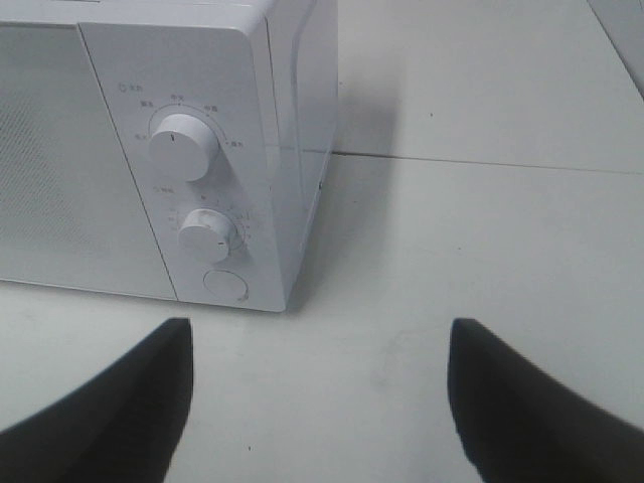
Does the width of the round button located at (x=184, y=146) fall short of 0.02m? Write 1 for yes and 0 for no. 0
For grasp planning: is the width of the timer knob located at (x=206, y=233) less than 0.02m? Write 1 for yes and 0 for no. 0
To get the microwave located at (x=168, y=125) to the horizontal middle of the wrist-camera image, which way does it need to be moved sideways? right
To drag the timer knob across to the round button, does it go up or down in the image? up
